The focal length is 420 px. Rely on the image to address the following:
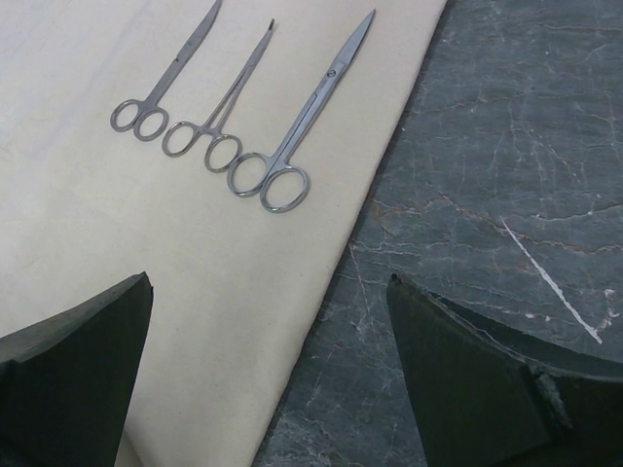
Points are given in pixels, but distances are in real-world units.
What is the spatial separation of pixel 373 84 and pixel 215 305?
167mm

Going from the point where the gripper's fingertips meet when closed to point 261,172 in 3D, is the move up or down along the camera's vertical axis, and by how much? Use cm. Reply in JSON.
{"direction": "up", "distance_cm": 5.5}

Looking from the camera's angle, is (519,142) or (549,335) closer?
(549,335)

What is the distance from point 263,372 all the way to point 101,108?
0.243m

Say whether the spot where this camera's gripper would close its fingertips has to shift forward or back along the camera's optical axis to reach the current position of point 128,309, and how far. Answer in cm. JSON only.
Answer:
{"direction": "back", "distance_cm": 2.9}

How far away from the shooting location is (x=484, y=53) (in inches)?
10.43

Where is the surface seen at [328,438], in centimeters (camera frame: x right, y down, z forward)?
(0.8, 9.6, 19.7)

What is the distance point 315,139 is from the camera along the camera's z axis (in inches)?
10.31

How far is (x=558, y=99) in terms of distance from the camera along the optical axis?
24.2cm

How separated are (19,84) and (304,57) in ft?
0.862

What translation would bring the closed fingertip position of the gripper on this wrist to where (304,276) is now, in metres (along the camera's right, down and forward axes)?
(0.011, 0.006, 0.079)

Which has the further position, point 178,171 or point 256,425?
point 178,171

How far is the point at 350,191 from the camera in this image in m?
0.243

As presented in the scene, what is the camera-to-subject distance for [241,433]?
0.202m

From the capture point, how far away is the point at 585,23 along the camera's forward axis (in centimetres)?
25.8

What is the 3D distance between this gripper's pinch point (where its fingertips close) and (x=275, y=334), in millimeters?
78

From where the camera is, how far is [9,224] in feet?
0.946

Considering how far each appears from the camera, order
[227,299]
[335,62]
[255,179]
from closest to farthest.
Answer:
1. [227,299]
2. [255,179]
3. [335,62]

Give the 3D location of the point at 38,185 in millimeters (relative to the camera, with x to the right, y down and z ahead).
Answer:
(-205, -36, 297)

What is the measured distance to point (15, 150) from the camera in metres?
0.318

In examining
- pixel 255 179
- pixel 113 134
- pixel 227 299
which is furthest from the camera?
pixel 113 134

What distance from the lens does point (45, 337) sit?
3.32 inches

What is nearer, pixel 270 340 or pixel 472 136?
pixel 270 340

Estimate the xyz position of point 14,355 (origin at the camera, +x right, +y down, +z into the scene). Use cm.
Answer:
(-5.5, 2.3, 7.3)

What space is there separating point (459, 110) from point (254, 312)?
165mm

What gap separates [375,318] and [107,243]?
0.176 metres
